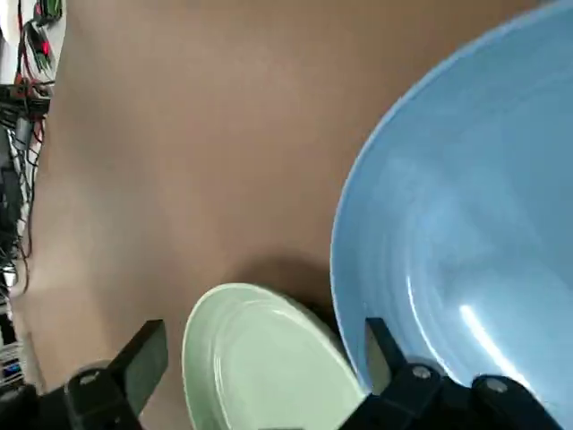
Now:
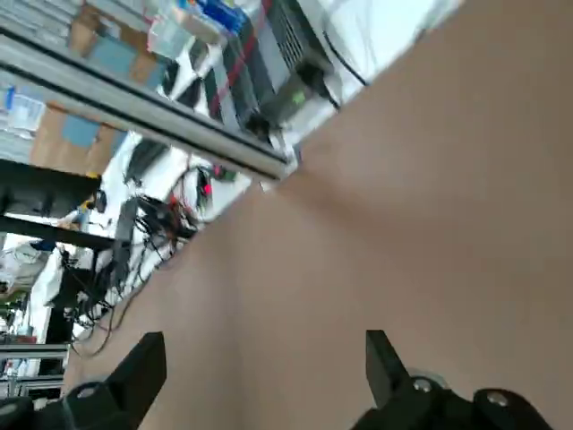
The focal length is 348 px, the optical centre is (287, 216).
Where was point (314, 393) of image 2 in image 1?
[175, 160]
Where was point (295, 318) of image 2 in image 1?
[142, 102]
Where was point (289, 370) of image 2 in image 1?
[152, 158]
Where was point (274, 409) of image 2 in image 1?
[152, 207]
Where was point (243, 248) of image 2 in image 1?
[87, 75]
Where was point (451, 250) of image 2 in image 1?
out of view
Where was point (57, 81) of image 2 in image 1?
out of view
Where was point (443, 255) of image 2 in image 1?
out of view
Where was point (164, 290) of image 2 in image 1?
[48, 182]
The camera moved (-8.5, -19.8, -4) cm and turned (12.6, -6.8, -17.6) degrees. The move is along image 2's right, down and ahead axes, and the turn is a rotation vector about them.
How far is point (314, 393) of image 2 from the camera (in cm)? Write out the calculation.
Match in image 1: (175, 160)
Lens distortion: small
Without the rotation = (175, 160) rotated by (-12.6, 6.8, 17.6) degrees = (230, 213)
Disparity in y = 213 - 393 = -180 px
Pixels from centre = 213 - 216 = -3 px
Depth = (focal length * move down - pixels from centre * move ahead) / disparity = (348 * (-19.8) - (-3) * (-4)) / (-180) = (-6890.4 - 12) / (-180) = -6902.4 / (-180) = 38.3 cm
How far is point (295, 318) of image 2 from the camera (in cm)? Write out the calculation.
Match in image 1: (142, 102)
Lens distortion: small
Without the rotation = (142, 102) rotated by (-12.6, 6.8, 17.6) degrees = (220, 155)
Disparity in y = 155 - 318 = -163 px
Pixels from centre = 155 - 216 = -61 px
Depth = (focal length * move down - pixels from centre * move ahead) / disparity = (348 * (-19.8) - (-61) * (-4)) / (-163) = (-6890.4 - 244) / (-163) = -7134.4 / (-163) = 43.8 cm
